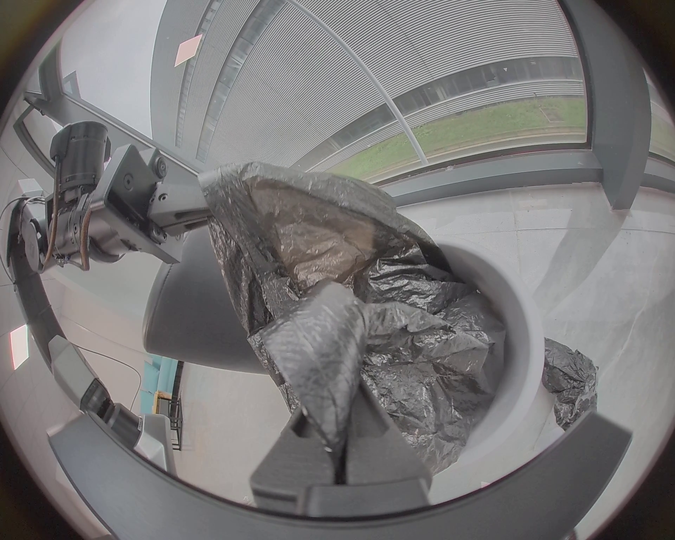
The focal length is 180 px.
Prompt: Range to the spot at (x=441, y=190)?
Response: 416 mm

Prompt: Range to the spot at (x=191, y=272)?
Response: 266 mm

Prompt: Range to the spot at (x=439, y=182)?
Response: 409 mm

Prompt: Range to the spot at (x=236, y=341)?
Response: 317 mm

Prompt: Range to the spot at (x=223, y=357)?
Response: 317 mm

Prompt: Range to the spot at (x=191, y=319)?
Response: 266 mm

